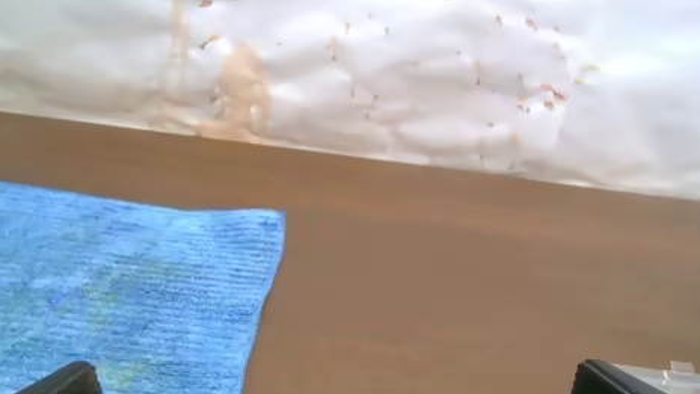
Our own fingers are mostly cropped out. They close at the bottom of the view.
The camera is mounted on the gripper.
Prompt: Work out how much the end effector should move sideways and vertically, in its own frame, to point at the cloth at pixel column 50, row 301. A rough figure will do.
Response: left by 0.21 metres, down by 0.13 metres

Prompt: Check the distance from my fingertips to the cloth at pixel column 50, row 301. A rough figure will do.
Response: 0.31 metres

